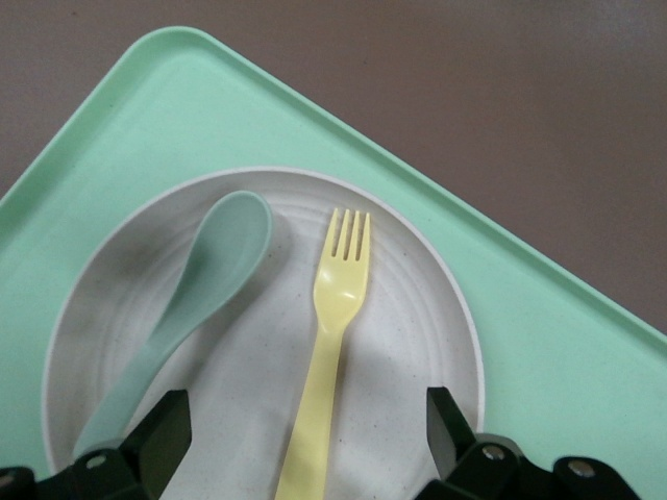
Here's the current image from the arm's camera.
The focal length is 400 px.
What is the depth value of pixel [329, 165] in millimeters? A rough figure will do. Number only.

221

Find a spoon and give the pixel.

[189, 302]

How far is it from pixel [601, 133] over to the plate seen at [262, 345] in millimeters? A rough figure will do. Number only.

214

Give a pixel on the fork, and its distance along the optical axis in millimeters.

[328, 355], 197 mm

Work out how far pixel [232, 402] is from the camera's viewpoint. (in millimeters) A rough figure will do. Number only.

201

